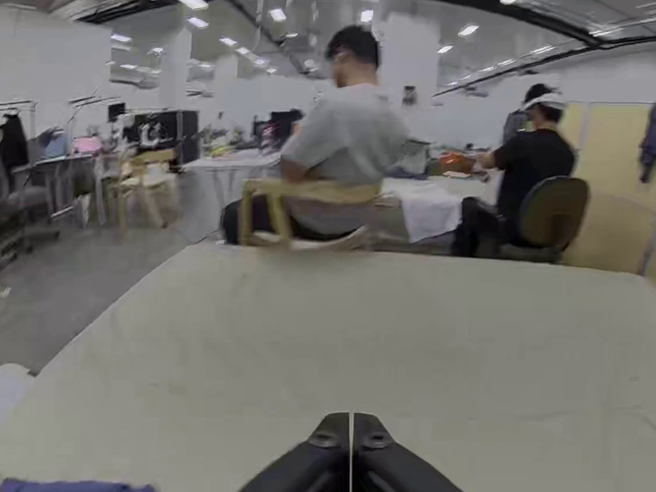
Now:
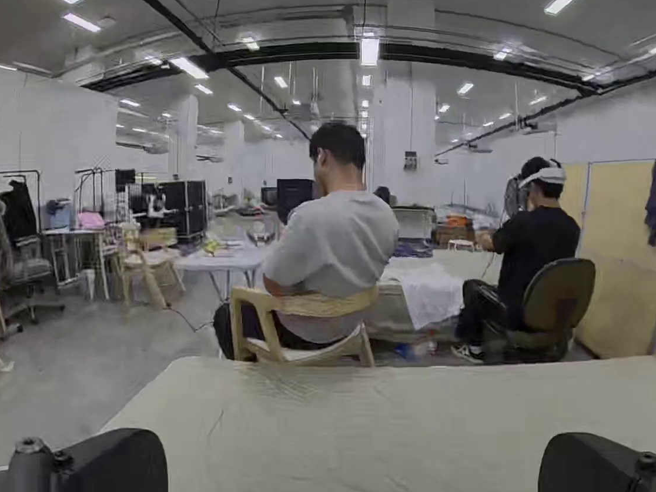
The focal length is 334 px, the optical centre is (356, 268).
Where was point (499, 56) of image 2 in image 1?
[506, 0]
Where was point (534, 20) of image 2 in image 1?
out of view
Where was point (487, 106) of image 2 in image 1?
[488, 52]
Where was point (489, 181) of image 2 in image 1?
[484, 128]
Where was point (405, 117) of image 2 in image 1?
[405, 53]
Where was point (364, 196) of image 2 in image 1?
[381, 91]
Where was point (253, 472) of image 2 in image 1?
[274, 326]
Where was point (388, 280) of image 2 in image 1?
[388, 192]
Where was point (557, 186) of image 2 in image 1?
[557, 111]
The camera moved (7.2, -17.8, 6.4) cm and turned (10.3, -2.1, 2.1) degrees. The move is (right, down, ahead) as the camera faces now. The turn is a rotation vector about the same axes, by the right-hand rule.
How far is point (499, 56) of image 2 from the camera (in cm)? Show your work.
In image 1: (506, 0)
Lens distortion: too large to triangulate
Estimated depth ≈ 531.8 cm
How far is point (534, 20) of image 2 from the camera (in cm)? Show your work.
In image 1: out of view, so can't triangulate
Estimated depth ≈ 539.5 cm
